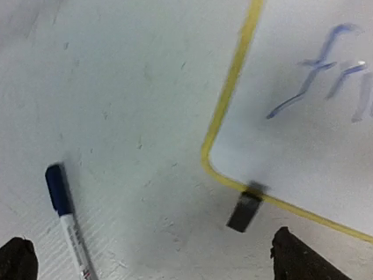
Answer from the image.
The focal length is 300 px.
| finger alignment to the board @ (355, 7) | 87 mm to the right, then 78 mm up |
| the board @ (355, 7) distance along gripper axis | 53 mm |
